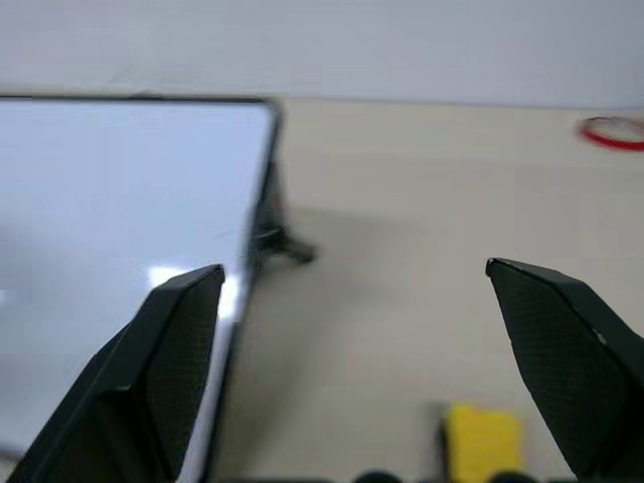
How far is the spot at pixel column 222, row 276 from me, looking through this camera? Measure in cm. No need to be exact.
Depth: 11 centimetres.
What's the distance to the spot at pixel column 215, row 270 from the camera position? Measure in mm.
The depth is 100 millimetres.
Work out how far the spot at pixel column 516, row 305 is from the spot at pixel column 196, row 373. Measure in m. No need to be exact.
About 0.07 metres.
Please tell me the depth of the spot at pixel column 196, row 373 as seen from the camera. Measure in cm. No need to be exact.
Around 8 centimetres.
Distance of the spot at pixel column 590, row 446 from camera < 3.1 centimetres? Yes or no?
No.
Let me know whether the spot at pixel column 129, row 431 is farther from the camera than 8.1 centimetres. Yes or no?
No.
